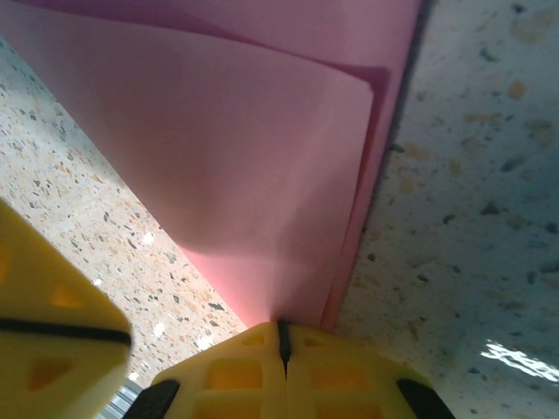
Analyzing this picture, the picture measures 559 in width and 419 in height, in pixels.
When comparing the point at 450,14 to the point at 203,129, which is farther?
the point at 203,129

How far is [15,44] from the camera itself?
3.42 inches

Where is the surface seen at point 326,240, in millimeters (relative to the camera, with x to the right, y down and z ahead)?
(9, 6, 68)

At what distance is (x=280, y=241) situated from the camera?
74 mm

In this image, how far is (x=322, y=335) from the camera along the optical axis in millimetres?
81

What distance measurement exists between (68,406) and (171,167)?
4.8 cm

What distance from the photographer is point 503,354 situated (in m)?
0.063

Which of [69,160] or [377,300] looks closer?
[377,300]

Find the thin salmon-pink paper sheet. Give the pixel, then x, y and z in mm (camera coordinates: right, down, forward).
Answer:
(247, 155), at (-6, -10, 67)

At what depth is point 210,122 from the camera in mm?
67

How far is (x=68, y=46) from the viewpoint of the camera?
0.078 meters

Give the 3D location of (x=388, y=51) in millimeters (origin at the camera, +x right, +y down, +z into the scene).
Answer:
(15, -22, 47)

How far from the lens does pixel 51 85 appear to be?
8.9 centimetres

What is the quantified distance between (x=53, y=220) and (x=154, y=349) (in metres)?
0.065

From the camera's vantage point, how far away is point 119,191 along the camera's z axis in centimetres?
10.0

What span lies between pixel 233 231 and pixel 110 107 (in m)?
0.040

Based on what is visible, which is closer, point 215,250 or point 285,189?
point 285,189
